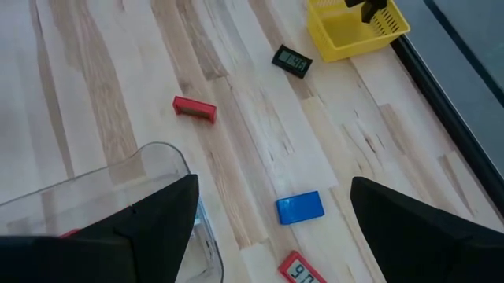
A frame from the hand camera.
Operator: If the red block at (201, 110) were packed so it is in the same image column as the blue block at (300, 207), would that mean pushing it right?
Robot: yes
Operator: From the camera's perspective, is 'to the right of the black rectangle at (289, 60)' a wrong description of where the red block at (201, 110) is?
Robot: yes
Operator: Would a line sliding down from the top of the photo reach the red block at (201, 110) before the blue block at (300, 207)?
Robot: yes
